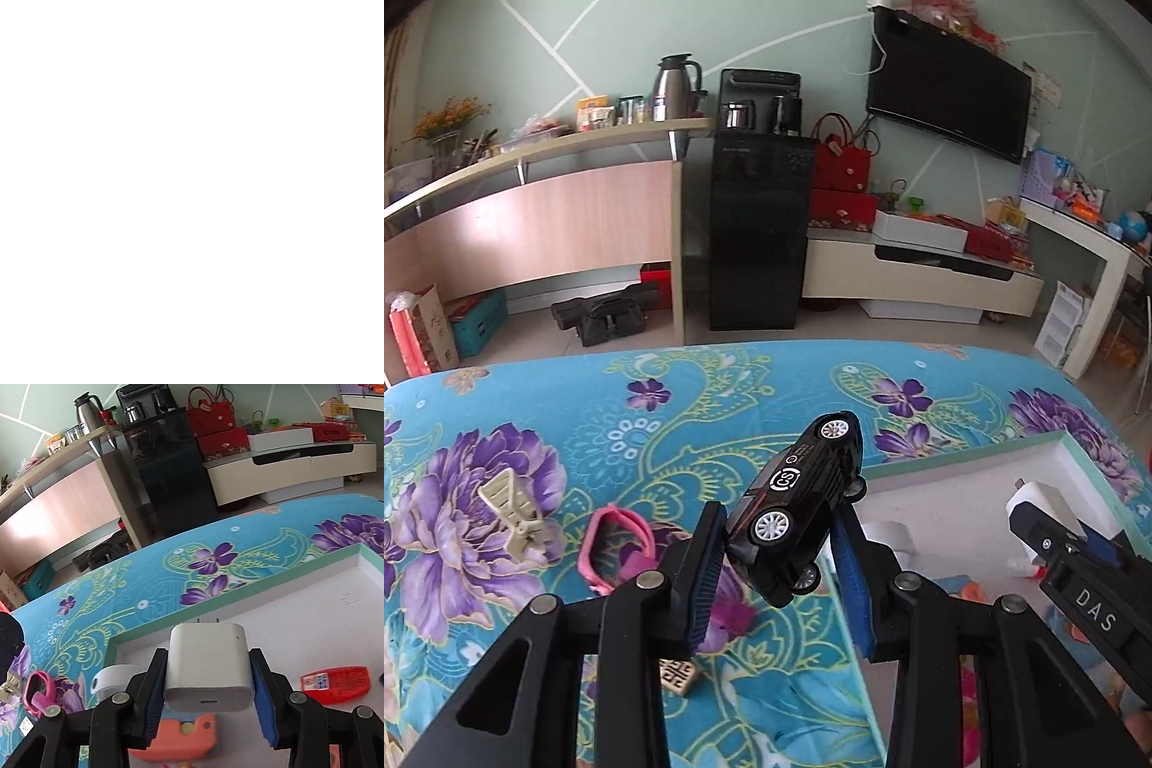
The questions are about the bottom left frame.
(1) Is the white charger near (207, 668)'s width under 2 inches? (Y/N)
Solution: Y
